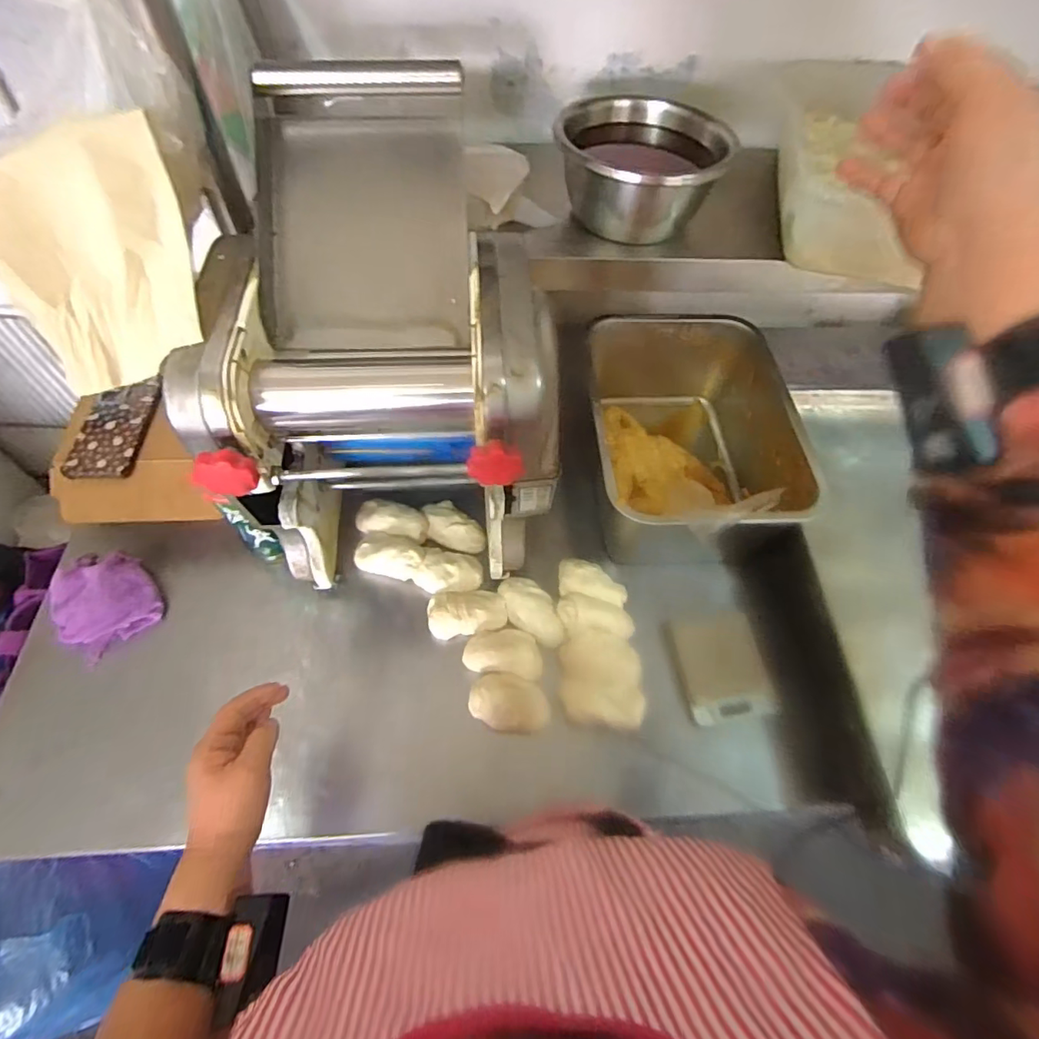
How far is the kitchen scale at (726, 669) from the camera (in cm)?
66.2
